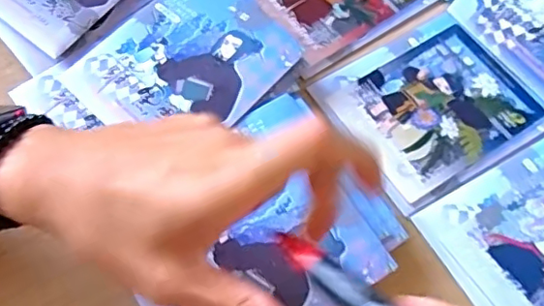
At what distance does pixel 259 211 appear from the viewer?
364mm

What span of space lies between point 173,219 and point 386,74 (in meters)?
0.258

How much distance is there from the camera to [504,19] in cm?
44.6

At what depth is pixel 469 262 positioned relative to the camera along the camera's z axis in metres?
0.413

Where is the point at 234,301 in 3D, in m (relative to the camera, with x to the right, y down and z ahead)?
(-0.018, 0.062, 0.252)

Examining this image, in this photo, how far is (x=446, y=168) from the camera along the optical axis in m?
0.433

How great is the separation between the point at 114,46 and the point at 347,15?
188 millimetres

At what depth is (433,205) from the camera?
422 millimetres

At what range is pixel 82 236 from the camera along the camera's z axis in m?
0.248

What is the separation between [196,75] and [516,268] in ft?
0.772

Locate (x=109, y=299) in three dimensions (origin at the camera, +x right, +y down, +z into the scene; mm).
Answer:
(-104, 94, 360)

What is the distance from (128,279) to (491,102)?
315mm

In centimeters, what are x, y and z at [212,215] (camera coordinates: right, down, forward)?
(-2.6, 2.6, 24.2)

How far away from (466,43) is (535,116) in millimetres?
70

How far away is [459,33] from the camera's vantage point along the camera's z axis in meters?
0.475

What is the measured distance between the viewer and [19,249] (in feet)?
1.162

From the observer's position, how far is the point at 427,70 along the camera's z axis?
1.501 ft

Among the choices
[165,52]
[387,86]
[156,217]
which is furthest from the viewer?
[387,86]

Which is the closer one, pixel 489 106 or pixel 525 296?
pixel 525 296

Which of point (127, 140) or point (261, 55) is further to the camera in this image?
point (261, 55)

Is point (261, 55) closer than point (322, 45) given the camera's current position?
Yes

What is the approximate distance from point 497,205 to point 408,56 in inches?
4.67

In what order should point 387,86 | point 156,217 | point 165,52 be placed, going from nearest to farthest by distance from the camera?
point 156,217
point 165,52
point 387,86
